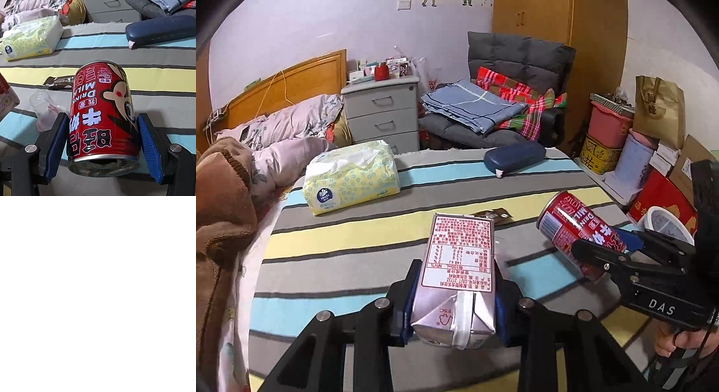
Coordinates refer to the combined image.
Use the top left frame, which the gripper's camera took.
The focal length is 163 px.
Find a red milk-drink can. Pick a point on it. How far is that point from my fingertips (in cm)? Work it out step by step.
Where the fingertips would meet: pixel (101, 121), depth ≈ 12.9 cm
Red milk-drink can: pixel (102, 113), depth ≈ 9.7 cm
Forward = object depth − fingertip depth = 9.7 − 12.9 = -3.2 cm
Right of the fingertips ≈ 0.0 cm
Down from the fingertips ≈ -1.4 cm
Total distance = √(forward² + right² + down²) = √((-3.2)² + 0.0² + (-1.4)²) = 3.5 cm
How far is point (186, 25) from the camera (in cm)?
25.4
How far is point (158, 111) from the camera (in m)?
0.172
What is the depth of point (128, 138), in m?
0.089
